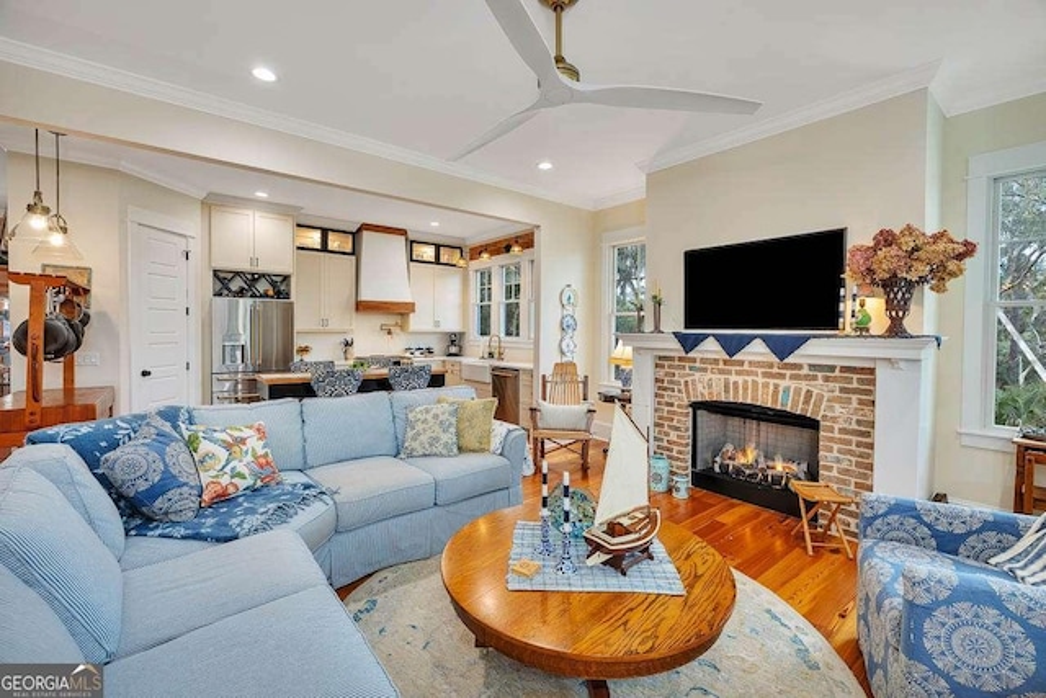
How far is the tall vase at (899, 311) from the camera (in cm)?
276.4
